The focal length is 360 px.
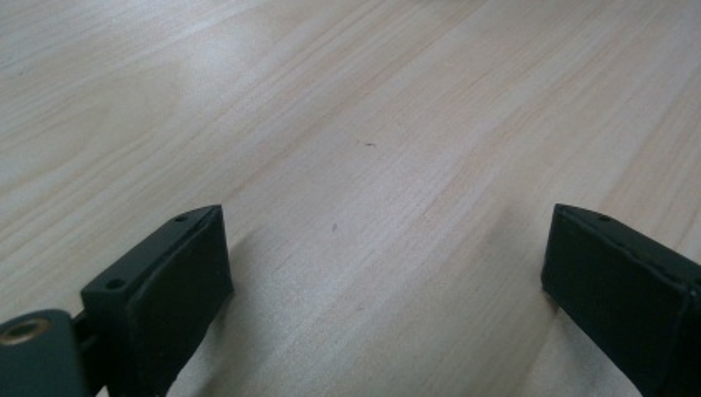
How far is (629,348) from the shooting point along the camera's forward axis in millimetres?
67

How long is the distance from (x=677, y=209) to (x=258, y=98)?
0.478ft

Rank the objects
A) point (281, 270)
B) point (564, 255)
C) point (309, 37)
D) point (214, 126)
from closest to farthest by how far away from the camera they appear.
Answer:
point (564, 255)
point (281, 270)
point (214, 126)
point (309, 37)

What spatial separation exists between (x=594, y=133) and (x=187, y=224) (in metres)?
0.136

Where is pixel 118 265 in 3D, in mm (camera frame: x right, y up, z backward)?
(-41, -12, -63)

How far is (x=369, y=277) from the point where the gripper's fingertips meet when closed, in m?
0.019

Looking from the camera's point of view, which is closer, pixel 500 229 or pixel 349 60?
pixel 500 229

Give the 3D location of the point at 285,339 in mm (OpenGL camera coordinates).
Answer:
(-17, -37, -95)

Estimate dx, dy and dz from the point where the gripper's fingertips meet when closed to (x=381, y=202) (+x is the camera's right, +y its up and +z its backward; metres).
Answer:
(0.000, 0.006, 0.000)

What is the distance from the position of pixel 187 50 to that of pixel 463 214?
0.124 metres

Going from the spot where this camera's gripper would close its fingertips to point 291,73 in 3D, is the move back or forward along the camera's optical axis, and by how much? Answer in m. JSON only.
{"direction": "forward", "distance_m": 0.025}

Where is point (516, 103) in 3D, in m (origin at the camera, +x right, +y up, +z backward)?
(0.062, 0.036, -0.134)

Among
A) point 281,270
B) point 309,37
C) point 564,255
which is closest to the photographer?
point 564,255

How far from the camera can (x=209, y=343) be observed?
3.71 inches

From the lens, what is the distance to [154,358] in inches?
2.44

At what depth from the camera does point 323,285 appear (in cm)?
10.2

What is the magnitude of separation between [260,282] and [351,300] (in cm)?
2.6

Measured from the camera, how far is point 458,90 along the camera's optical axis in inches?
5.36

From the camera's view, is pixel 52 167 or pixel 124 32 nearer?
pixel 52 167

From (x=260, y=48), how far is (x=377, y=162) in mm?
71

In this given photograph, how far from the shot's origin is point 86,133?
0.125m

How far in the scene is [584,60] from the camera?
0.475 ft

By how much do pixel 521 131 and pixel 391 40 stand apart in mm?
64

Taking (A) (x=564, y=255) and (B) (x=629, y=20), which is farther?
(B) (x=629, y=20)

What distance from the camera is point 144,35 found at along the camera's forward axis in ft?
0.484

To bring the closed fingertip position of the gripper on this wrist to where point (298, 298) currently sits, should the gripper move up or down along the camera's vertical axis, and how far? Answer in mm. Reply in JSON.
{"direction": "down", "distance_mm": 20}

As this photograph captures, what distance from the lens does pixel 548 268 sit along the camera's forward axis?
9.1 cm
